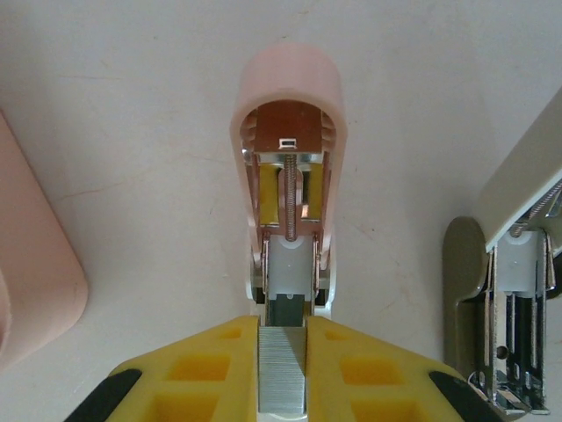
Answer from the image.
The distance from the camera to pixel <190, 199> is 13 centimeters.
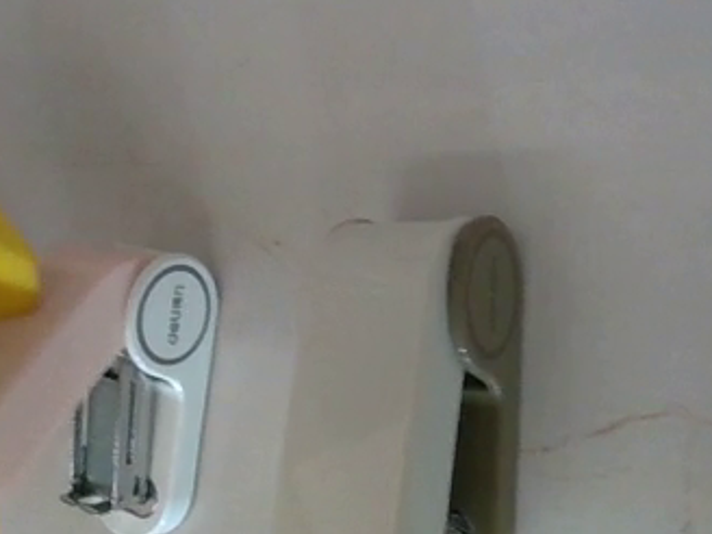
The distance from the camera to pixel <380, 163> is 17 centimeters.
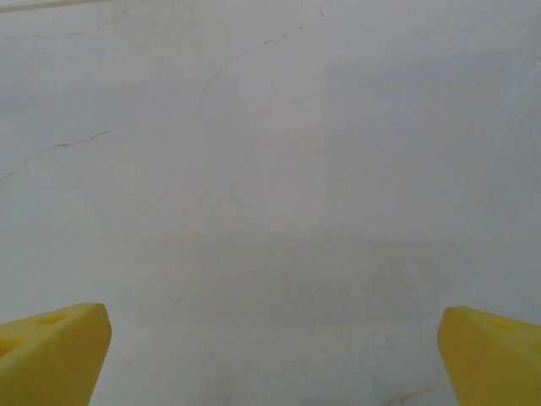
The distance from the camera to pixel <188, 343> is 16 centimeters.
